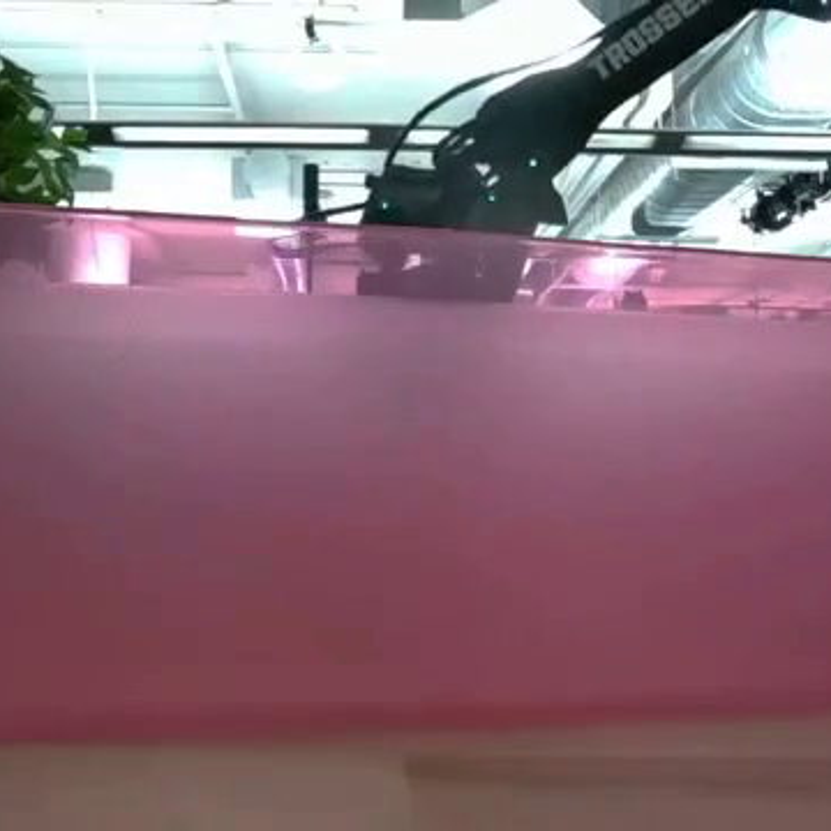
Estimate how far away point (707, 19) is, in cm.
50.3
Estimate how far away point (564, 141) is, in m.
0.55
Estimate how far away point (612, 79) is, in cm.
52.1
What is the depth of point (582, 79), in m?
0.53
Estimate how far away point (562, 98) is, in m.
0.53
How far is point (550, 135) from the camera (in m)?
0.53
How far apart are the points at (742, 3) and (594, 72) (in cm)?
10.1
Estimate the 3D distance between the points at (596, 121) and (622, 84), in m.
0.03
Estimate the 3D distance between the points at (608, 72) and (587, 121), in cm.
3.5
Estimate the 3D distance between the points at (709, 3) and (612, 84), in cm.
7.3
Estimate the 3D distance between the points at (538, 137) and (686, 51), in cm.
11.8
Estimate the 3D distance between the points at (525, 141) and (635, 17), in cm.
10.8
